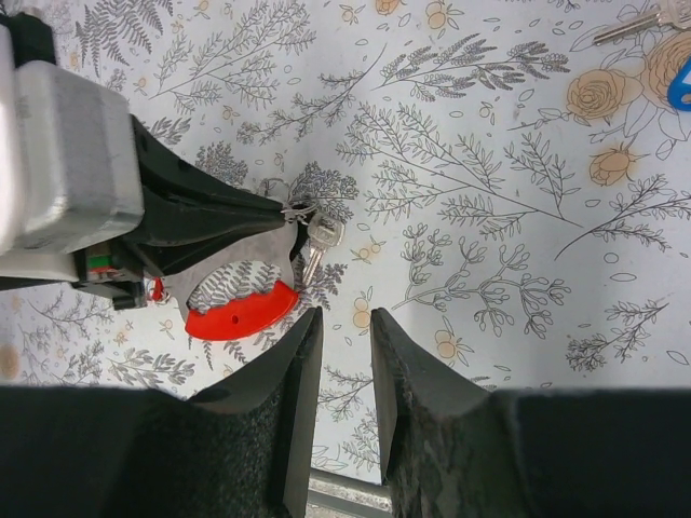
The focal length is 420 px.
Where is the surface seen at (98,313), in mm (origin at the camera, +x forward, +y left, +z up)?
(399, 239, -47)

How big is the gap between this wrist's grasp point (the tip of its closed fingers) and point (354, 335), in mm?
137

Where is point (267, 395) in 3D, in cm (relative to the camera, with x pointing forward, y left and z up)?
(7.5, 1.5, -2.3)

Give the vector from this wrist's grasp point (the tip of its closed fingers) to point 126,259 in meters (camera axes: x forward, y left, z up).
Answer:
(0.019, 0.089, 0.020)

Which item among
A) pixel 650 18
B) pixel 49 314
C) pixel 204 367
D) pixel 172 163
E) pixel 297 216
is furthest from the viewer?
pixel 49 314

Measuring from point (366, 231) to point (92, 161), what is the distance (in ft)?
0.621

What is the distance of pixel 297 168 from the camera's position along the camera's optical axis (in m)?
0.303

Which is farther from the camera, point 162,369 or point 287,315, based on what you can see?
point 162,369

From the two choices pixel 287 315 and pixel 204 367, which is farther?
pixel 204 367

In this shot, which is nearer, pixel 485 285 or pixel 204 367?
pixel 485 285

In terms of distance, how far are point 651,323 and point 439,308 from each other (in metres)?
0.109

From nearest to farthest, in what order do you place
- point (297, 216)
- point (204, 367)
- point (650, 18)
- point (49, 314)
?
1. point (650, 18)
2. point (297, 216)
3. point (204, 367)
4. point (49, 314)

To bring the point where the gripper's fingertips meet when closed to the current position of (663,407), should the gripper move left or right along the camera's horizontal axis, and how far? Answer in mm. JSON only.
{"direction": "right", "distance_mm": 26}

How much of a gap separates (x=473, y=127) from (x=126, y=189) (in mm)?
200

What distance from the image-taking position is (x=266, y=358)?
9.8cm

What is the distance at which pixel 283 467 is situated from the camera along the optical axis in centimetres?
6.4

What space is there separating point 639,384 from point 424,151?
17.4 cm

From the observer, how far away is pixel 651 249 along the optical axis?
0.212 metres

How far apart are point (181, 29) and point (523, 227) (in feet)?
1.050

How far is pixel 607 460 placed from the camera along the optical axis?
3.1cm

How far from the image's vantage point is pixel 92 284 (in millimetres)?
167

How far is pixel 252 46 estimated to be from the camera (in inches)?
12.65

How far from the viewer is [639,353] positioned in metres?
0.214

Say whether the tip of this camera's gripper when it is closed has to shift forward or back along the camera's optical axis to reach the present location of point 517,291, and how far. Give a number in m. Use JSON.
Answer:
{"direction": "forward", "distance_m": 0.090}

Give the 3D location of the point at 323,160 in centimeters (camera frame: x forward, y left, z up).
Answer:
(29.4, 1.8, 7.2)

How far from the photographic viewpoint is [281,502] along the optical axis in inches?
2.80

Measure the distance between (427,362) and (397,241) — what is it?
0.587 ft
